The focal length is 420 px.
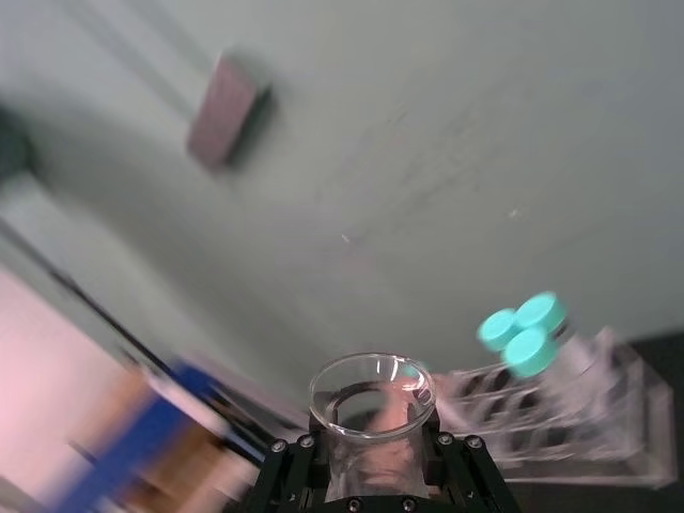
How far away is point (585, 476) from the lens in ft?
1.048

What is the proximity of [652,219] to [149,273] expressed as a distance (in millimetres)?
1411

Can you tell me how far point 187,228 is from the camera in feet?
3.810

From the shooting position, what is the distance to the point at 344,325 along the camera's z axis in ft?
3.612

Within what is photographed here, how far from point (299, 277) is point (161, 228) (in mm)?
471

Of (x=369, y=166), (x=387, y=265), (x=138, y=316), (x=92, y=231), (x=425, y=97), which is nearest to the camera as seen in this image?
(x=425, y=97)

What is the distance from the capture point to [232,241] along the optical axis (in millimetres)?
1097

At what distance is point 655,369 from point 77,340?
2.314 meters

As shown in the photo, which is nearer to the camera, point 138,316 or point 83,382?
point 138,316

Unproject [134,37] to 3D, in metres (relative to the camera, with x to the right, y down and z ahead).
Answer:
(-0.402, -0.426, 0.809)

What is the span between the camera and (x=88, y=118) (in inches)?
41.32

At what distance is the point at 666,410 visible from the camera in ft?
1.013

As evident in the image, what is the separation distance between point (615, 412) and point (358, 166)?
22.59 inches

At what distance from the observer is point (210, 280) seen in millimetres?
1288

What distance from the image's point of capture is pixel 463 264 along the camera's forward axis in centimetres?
78.8

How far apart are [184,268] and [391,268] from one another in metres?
0.736

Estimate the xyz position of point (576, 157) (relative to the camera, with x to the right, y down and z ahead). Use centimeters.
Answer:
(32.5, -13.8, 57.8)

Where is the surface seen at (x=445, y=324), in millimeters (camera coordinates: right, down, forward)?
(226, 146, 918)

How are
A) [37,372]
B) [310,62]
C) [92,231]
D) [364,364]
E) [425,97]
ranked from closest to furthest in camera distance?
[364,364] → [425,97] → [310,62] → [92,231] → [37,372]

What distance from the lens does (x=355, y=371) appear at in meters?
0.153

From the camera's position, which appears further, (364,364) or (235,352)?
(235,352)

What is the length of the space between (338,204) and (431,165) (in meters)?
0.222

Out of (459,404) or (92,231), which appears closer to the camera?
(459,404)
